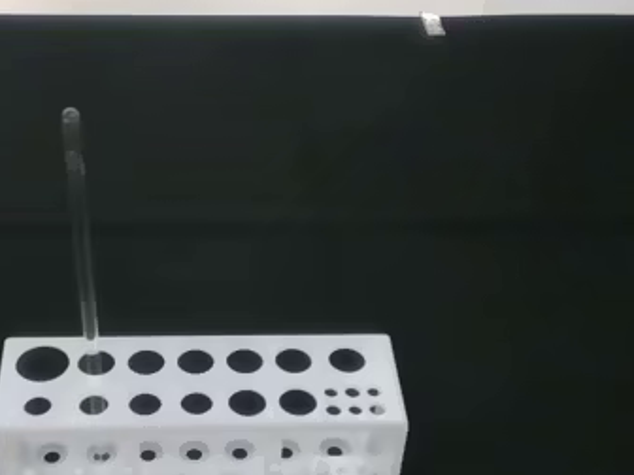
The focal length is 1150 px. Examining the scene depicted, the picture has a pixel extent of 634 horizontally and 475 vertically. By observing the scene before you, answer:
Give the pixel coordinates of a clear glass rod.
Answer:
(82,234)

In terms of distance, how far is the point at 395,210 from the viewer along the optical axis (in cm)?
94.3

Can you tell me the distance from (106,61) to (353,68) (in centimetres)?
23.7

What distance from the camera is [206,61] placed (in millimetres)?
1096

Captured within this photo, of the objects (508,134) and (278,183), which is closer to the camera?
(278,183)

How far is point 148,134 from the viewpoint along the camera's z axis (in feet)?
3.262

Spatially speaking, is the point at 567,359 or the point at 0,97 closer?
the point at 567,359

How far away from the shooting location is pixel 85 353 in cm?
66.2

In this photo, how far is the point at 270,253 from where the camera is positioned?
885mm

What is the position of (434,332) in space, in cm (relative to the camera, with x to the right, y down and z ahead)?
(8.4, 6.8, 83.3)

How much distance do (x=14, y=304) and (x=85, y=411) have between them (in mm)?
204

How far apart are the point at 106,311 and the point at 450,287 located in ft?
0.841

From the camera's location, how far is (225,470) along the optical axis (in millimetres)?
659

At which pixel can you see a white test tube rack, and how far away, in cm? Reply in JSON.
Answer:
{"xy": [197, 451], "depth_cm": 65.9}

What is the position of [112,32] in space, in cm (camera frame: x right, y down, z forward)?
(-20.1, -20.2, 112.2)

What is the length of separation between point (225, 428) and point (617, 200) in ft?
1.571

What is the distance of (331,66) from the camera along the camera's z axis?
3.642ft

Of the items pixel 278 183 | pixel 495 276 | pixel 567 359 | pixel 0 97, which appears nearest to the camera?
pixel 567 359

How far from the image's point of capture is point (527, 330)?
84.4 cm
